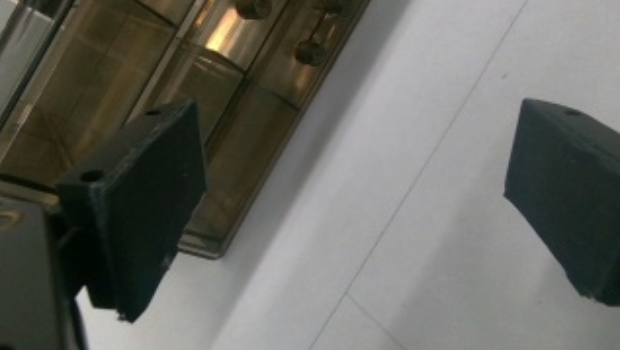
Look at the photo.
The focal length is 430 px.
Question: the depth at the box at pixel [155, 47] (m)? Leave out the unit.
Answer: 0.152

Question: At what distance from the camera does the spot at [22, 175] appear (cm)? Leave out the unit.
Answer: 14.2

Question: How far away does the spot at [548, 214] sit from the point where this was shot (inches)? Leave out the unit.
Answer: 3.4

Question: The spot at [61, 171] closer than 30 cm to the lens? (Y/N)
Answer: Y

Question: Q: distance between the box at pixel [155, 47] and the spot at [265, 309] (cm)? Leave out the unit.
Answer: 11.0

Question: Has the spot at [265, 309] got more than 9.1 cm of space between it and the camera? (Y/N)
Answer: Y

